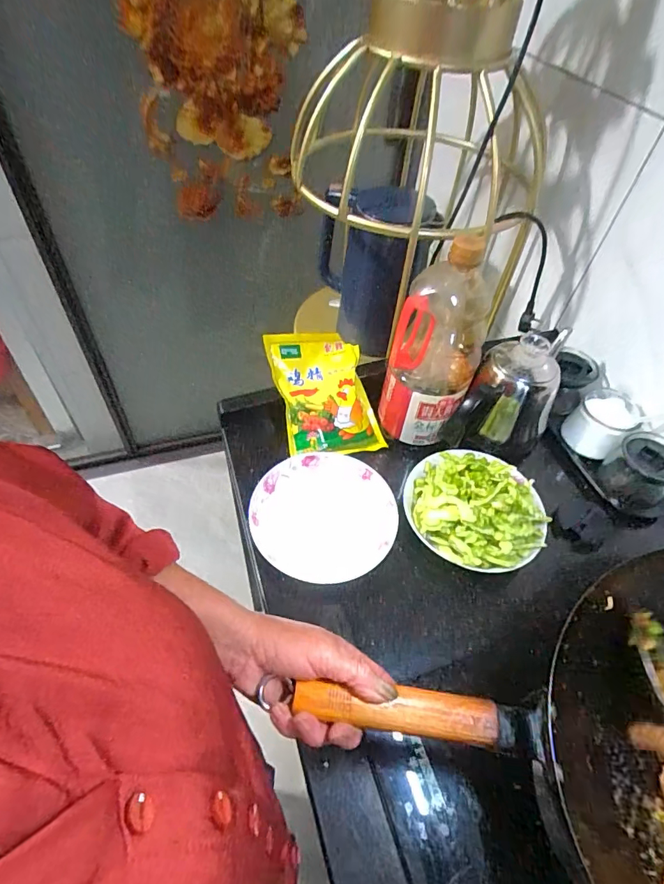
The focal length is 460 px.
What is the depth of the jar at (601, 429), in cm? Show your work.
Endpoints: (571, 450), (627, 396)
Actual size ≈ 11.4 cm
Size in the image = sqrt((627 - 571)^2 + (450 - 396)^2) = 78 px
Distance = focal length * actual size / size in the image = 460 * 11.4 / 78 = 67.2 cm
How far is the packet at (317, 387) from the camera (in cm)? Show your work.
Endpoints: (309, 333), (339, 453)
Actual size ≈ 17.6 cm
Size in the image = sqrt((339 - 309)^2 + (453 - 333)^2) = 124 px
Distance = focal length * actual size / size in the image = 460 * 17.6 / 124 = 65.3 cm
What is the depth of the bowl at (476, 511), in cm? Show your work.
Endpoints: (405, 517), (549, 517)
Actual size ≈ 17.8 cm
Size in the image = 549 - 405 = 144 px
Distance = focal length * actual size / size in the image = 460 * 17.8 / 144 = 56.9 cm
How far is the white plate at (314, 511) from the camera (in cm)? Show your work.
Endpoints: (247, 519), (398, 519)
Actual size ≈ 18.6 cm
Size in the image = 398 - 247 = 151 px
Distance = focal length * actual size / size in the image = 460 * 18.6 / 151 = 56.7 cm
